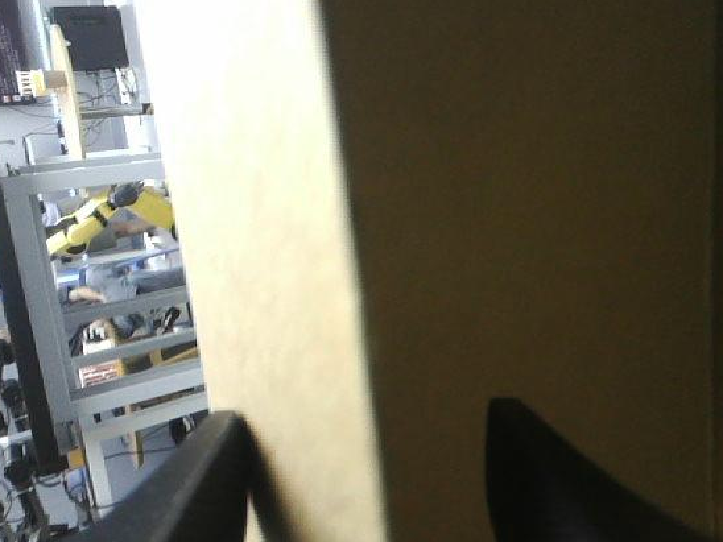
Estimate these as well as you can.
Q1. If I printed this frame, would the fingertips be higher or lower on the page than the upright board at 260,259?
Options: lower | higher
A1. lower

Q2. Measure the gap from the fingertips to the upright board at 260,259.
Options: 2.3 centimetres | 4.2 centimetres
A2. 4.2 centimetres

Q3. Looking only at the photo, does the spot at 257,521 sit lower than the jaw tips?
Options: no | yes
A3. yes

